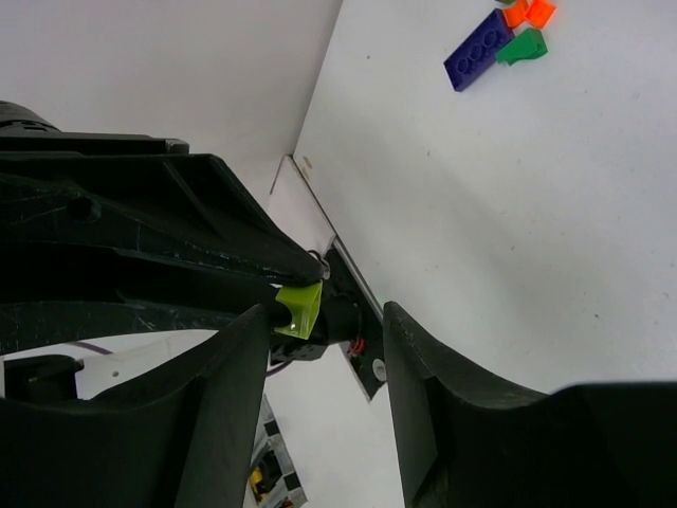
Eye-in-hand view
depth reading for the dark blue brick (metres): 0.356
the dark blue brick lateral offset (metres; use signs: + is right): 0.121
